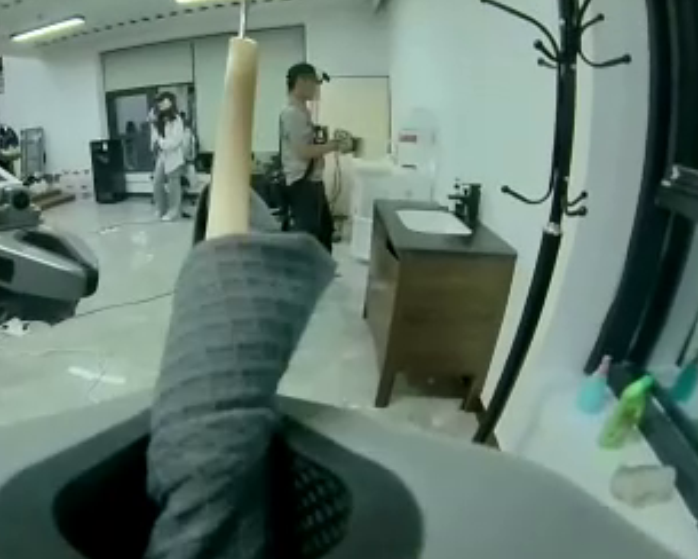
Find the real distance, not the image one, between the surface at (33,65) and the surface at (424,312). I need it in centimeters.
612.5 centimeters
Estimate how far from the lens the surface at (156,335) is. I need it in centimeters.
184.4 centimeters
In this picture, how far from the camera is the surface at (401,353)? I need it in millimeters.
1559 millimeters
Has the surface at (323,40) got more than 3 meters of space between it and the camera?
Yep
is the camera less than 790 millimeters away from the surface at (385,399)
Nope
